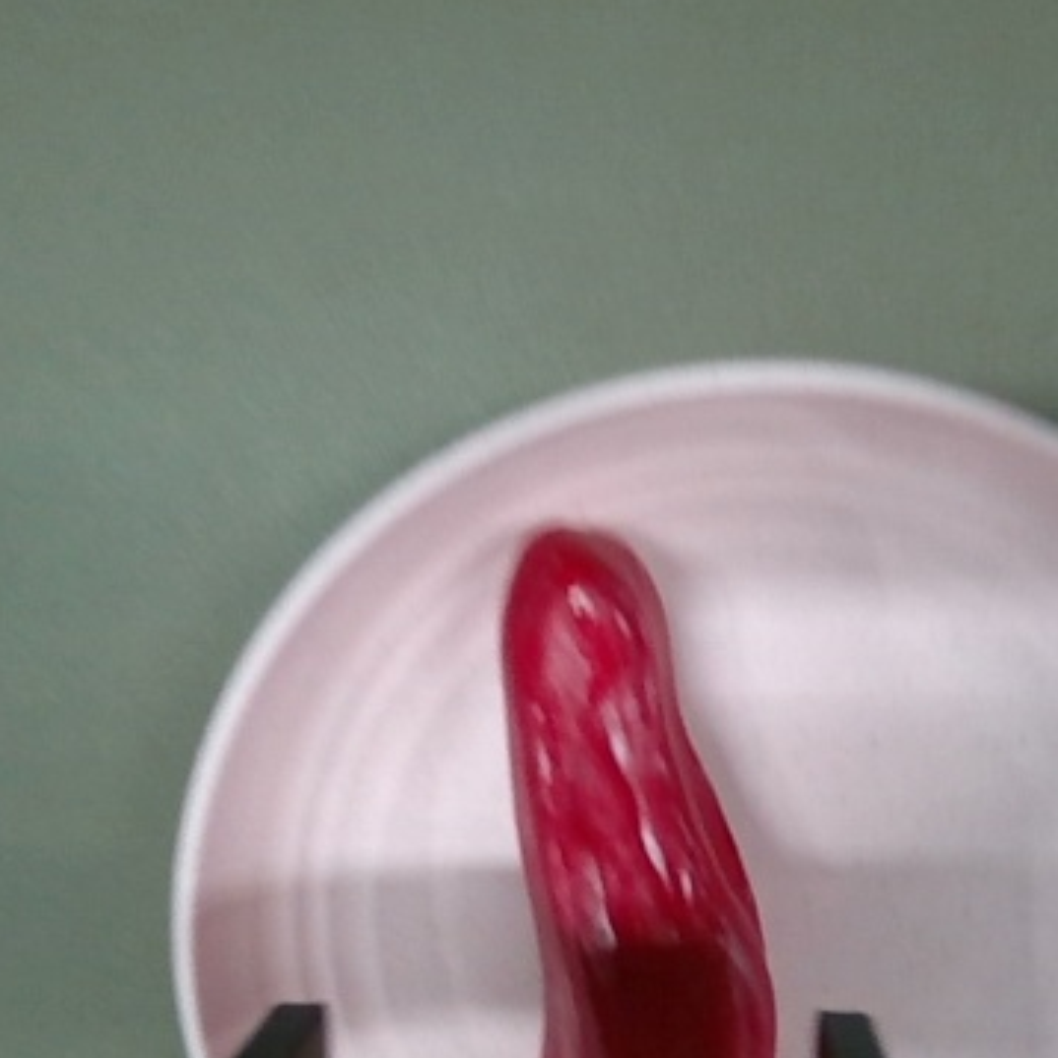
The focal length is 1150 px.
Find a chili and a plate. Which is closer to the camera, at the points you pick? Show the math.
Chili: pixel (633, 953), depth ≈ 17.5 cm
Plate: pixel (1018, 834), depth ≈ 20.1 cm
Comparison: 17.5 < 20.1
Closer: chili
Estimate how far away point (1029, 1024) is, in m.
0.206
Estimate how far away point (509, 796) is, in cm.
20.6
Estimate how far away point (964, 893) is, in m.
0.204
